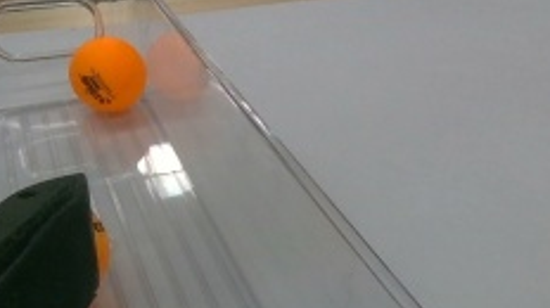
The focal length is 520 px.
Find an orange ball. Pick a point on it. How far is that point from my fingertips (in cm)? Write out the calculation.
Where the fingertips would meet: at (326, 195), depth ≈ 11.4 cm
Orange ball: at (105, 65), depth ≈ 26.4 cm
Ahead = object depth − fingertip depth = 26.4 − 11.4 = 15.0 cm
Right of the fingertips ≈ -10.1 cm
Down from the fingertips ≈ -5.7 cm
Total distance = √(ahead² + right² + down²) = √(15.0² + (-10.1)² + (-5.7)²) = 19.0 cm
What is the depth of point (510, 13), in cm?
48.2
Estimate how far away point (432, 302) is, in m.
0.20
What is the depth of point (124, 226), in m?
0.23
